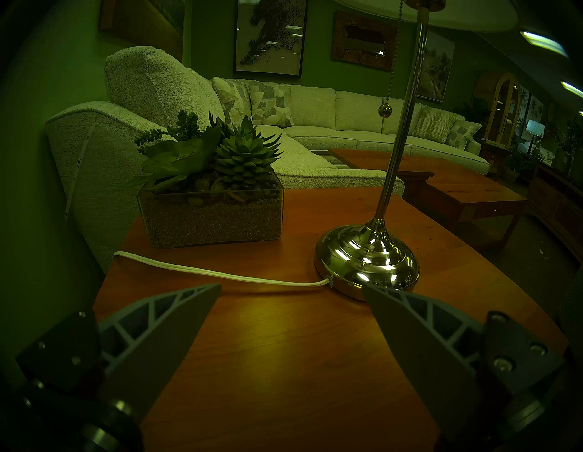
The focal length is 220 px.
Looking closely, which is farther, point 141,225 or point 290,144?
point 290,144

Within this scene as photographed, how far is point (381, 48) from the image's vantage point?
8.107 feet

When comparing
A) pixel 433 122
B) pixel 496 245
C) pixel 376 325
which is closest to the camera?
pixel 376 325

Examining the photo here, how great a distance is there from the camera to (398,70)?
8.779ft

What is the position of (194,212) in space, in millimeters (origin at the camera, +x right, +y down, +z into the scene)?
(-130, -17, 293)

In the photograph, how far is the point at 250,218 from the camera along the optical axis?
0.321m

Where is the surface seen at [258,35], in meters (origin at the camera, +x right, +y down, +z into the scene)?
(-0.350, -2.080, 2.161)

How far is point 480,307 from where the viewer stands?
259 millimetres

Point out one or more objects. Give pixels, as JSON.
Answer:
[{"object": "string", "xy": [393, 63]}]

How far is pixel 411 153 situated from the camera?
2.188 meters

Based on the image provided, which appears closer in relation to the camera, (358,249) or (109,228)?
(358,249)

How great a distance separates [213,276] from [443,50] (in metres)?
4.098

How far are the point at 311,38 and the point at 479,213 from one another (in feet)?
8.358

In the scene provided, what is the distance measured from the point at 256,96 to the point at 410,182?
1.674 metres

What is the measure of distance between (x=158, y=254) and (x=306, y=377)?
0.246m

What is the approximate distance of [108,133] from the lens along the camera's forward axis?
1.305 feet

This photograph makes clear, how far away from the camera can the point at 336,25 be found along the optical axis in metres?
2.261

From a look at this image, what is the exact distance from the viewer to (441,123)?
241.2 centimetres
